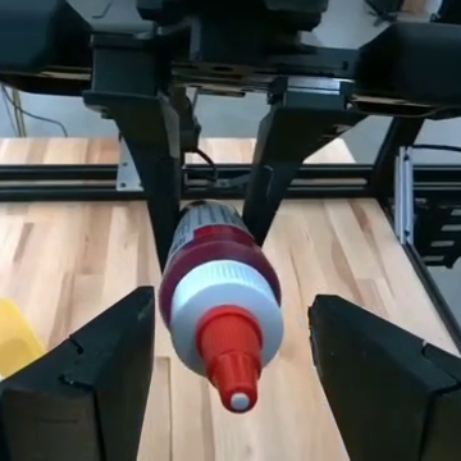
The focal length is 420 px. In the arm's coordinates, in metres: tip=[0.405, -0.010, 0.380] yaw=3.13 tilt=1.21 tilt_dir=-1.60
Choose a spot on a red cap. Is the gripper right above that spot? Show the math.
Red cap: at (228, 332)
Going straight down, the gripper lands at: (237, 306)
Error right in the picture ~ -0.005 m
Error up in the picture ~ -0.018 m
Picture right, in the arm's axes = (cos(yaw), sin(yaw)) = (cos(3.13), sin(3.13)) = (-1.000, 0.012)
Picture up, in the arm's axes = (-sin(yaw), cos(yaw)) = (-0.012, -1.000)
Move = error right * picture right + error up * picture up = -0.005 * (-1.000, 0.012) + (-0.018) * (-0.012, -1.000) = (0.005, 0.018) m
New position = tip + move = (0.405, -0.010) + (0.005, 0.018) = (0.410, 0.008) m
Length of the move = sqrt(0.005**2 + 0.018**2) = 0.019 m
Lined up (within 0.02 m)? 0.019 < 0.02, so yes
